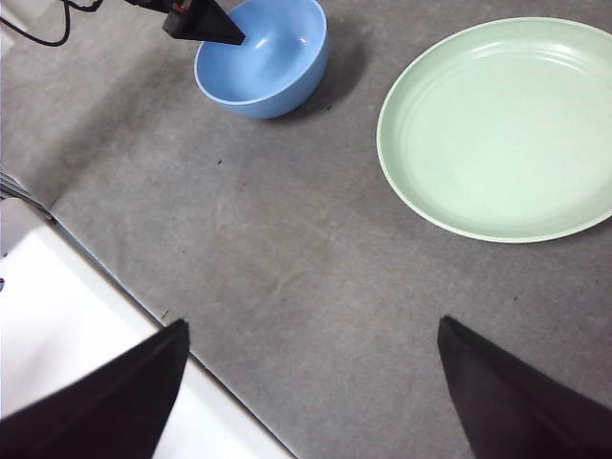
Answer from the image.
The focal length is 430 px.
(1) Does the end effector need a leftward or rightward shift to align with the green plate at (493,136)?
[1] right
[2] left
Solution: [1] right
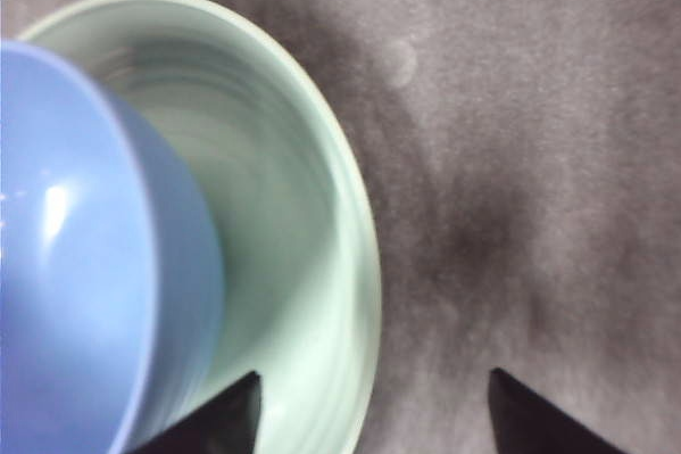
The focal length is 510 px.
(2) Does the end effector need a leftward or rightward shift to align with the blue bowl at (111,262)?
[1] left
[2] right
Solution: [1] left
